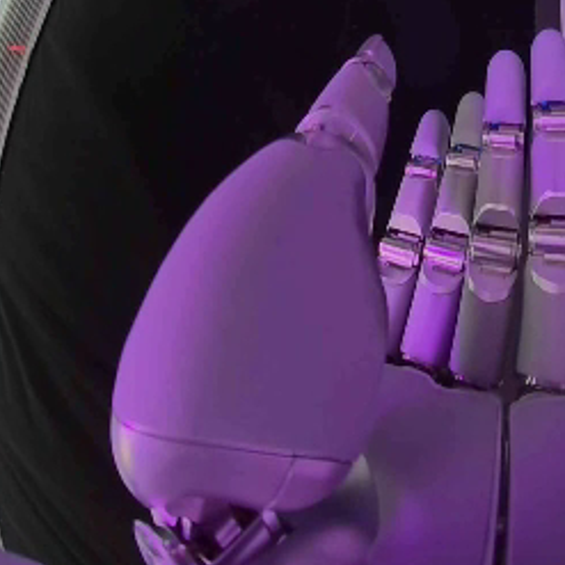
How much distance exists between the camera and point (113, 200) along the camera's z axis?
0.722 m

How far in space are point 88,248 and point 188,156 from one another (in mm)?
362

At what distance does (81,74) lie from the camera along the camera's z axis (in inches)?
29.51

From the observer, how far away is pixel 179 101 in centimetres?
65.0

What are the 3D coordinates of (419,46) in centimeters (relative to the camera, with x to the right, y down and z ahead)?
(26.5, -36.4, 49.0)

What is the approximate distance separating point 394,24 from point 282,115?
0.920 feet

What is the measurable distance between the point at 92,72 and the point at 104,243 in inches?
15.85

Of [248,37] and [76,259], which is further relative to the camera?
[76,259]

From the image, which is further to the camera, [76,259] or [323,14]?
[76,259]

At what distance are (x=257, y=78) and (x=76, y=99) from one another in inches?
23.36

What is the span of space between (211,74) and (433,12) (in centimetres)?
50.0

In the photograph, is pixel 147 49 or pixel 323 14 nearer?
pixel 323 14

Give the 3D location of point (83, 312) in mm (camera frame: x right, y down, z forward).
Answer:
(-534, 90, 772)

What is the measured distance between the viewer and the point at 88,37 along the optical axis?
29.21 inches

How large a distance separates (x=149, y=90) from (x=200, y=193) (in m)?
0.266

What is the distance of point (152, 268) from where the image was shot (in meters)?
0.699

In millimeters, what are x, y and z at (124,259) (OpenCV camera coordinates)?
(-384, -27, 721)

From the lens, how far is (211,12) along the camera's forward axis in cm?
61.2

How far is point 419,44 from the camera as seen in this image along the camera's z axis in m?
0.489

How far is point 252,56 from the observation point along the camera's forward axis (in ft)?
1.941

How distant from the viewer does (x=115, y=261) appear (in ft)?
2.395
